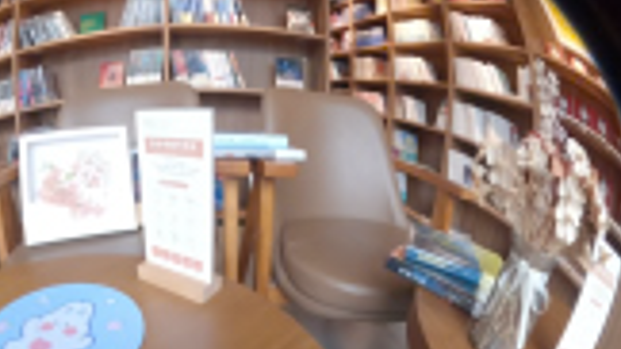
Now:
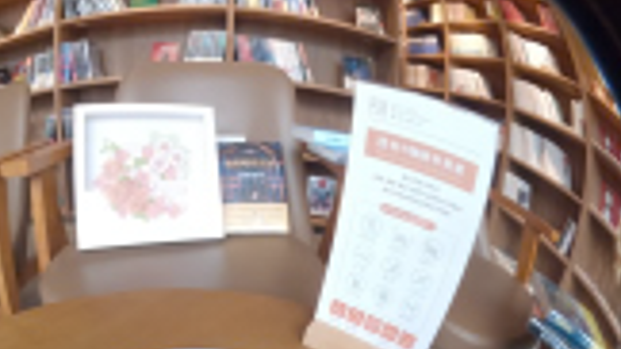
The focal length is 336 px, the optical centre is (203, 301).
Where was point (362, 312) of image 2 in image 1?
[168, 251]
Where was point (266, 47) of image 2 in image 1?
[200, 59]
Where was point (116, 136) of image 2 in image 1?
[52, 157]
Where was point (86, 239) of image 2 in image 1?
[32, 239]
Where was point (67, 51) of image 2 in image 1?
[24, 78]
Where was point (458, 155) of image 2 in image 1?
[191, 138]
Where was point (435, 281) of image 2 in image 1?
[197, 221]
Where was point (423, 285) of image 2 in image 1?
[192, 225]
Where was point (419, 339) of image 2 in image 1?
[203, 262]
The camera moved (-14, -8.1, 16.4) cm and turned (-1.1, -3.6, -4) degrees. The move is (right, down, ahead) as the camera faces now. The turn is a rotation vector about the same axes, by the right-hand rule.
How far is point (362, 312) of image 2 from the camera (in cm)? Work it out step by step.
Same point in image 1: (168, 251)
Lens distortion: too large to triangulate
Depth ≈ 24.9 cm
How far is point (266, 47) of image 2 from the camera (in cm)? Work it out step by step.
Same point in image 1: (200, 59)
Lens distortion: too large to triangulate
Depth ≈ 122.6 cm
